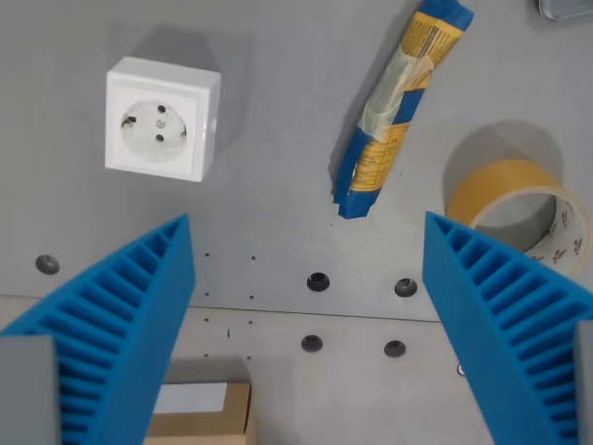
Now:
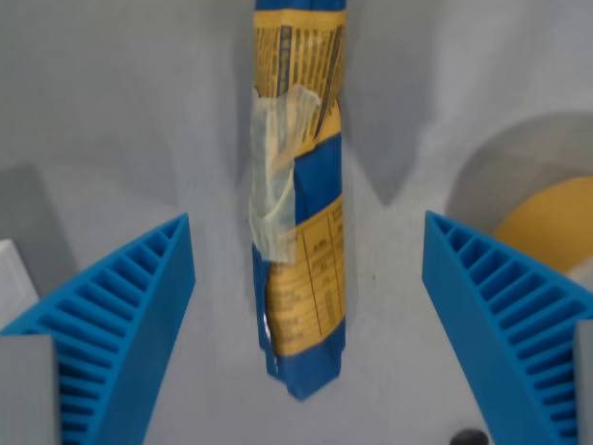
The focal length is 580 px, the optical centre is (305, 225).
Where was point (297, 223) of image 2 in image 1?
[392, 124]
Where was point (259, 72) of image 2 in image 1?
[409, 42]
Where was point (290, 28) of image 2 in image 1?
[438, 29]
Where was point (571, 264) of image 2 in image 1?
[509, 192]
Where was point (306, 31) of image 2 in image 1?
[444, 33]
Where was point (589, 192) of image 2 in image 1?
[525, 168]
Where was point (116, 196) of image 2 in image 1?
[291, 73]
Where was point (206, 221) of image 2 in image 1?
[330, 107]
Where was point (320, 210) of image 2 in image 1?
[402, 122]
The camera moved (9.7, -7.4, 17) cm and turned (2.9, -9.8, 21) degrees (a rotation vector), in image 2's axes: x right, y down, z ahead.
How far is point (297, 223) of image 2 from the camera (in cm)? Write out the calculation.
Same point in image 1: (392, 124)
Lens distortion: small
With the camera's turn undone = (392, 124) rotated by (-2.9, 9.8, -21) degrees = (455, 107)
Shift in x = 455 - 297 = 158 px
Pixels from centre = 455 - 305 = 150 px
Depth = (focal length · move right - pixels from centre · move ahead) / shift = (580 · 9.7 - 150 · 17) / 158 = (5626 - 2550) / 158 = 3076 / 158 = 19.5 cm
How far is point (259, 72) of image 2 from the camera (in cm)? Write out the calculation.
Same point in image 1: (409, 42)
Lens distortion: small
With the camera's turn undone = (409, 42) rotated by (-2.9, 9.8, -21) degrees = (440, 24)
Shift in x = 440 - 259 = 181 px
Pixels from centre = 440 - 305 = 135 px
Depth = (focal length · move right - pixels from centre · move ahead) / shift = (580 · 9.7 - 135 · 17) / 181 = (5626 - 2295) / 181 = 3331 / 181 = 18.4 cm
